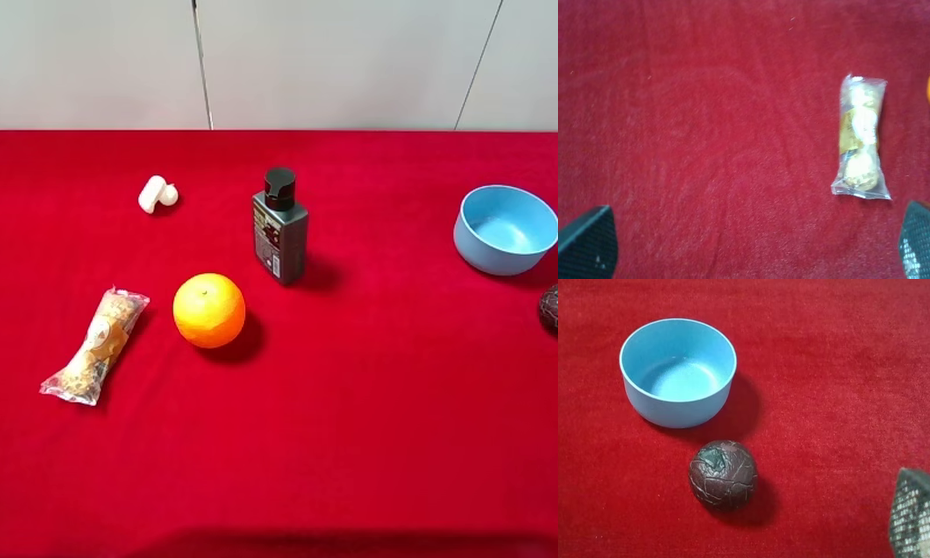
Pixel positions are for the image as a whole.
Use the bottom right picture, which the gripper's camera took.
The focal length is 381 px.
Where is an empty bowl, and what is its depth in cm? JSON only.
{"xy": [678, 370], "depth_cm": 48.8}
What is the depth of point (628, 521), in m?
0.360
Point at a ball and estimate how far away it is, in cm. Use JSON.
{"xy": [722, 474], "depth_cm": 33.8}
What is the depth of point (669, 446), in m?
0.418
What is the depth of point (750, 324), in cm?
57.3
